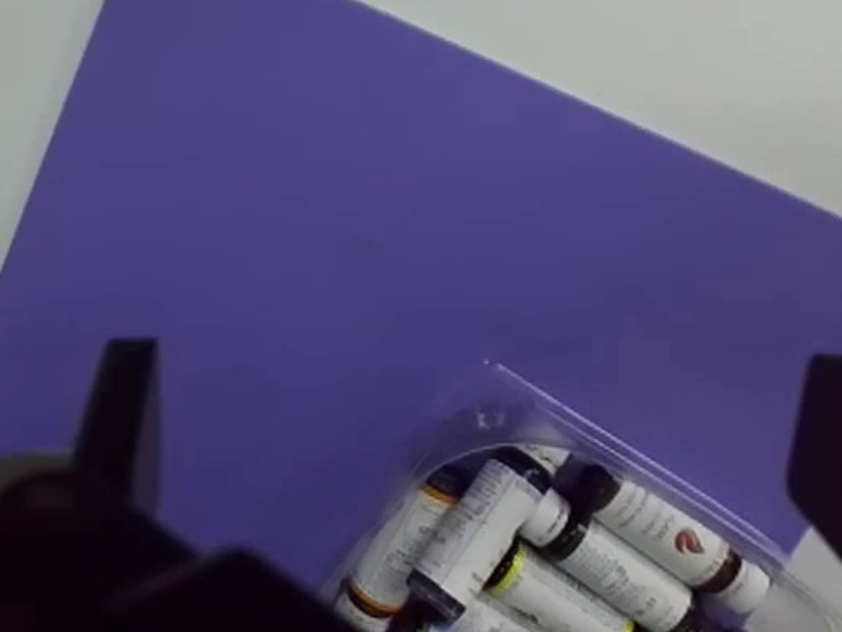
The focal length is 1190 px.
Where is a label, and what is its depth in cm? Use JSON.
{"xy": [640, 517], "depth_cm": 43.9}
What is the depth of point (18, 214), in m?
0.452
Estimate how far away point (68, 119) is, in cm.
43.7
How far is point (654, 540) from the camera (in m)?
0.443
